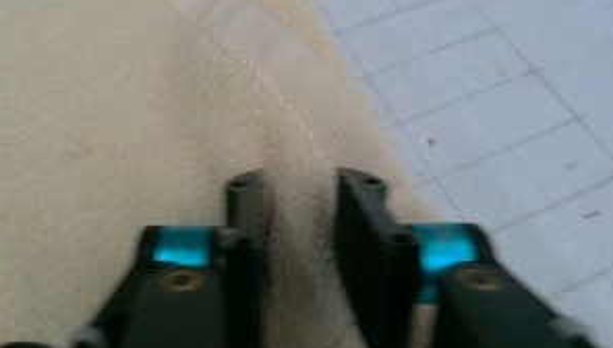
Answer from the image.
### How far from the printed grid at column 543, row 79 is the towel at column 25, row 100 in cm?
15.3

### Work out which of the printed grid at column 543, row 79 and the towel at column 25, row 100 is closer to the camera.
towel

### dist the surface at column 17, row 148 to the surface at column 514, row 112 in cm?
13.9

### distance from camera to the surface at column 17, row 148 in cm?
11.2

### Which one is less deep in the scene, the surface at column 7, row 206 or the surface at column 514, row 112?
surface at column 7, row 206

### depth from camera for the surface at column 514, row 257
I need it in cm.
11.8

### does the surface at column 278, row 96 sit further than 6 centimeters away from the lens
Yep.

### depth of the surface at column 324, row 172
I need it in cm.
10.7

